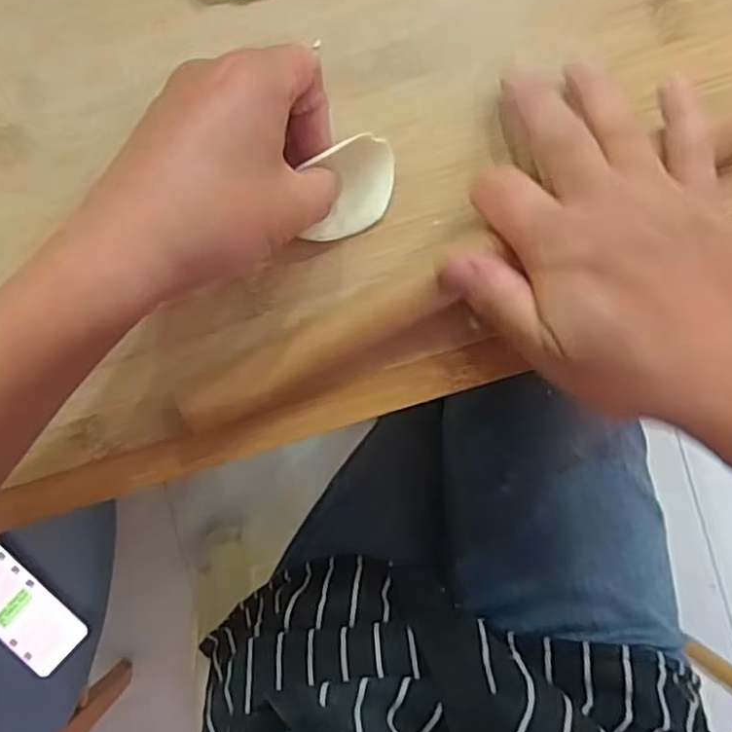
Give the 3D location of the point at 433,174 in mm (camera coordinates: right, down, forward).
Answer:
(30, -93, 351)

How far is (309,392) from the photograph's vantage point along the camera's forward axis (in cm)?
32.4

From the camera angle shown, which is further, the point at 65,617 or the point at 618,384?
the point at 65,617

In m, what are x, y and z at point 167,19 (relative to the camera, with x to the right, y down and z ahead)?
(-0.100, -0.173, 0.340)

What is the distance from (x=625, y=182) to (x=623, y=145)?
20 millimetres

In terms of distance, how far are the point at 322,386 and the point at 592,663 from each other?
0.27 meters

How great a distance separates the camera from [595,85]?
33.2 cm

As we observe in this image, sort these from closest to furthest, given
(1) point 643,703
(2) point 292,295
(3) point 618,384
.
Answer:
1. (3) point 618,384
2. (2) point 292,295
3. (1) point 643,703

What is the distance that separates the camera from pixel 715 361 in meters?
0.28

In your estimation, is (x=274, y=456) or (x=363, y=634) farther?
(x=274, y=456)

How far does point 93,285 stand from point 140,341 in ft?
0.36

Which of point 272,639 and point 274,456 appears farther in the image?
point 274,456

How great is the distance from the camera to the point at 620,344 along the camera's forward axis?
0.952 feet

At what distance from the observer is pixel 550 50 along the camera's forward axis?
1.172ft

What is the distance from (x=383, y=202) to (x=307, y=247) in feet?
0.14

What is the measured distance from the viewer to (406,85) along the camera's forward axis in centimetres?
35.1

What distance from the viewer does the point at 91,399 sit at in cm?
32.4

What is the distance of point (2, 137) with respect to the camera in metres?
0.33

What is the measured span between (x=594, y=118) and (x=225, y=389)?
0.20 metres

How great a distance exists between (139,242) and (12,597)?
0.52 m

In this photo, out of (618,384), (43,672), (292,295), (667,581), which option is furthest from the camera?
(43,672)

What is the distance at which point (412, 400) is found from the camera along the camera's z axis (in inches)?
13.77

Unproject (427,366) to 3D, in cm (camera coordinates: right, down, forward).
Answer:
(2.8, 0.1, 34.9)
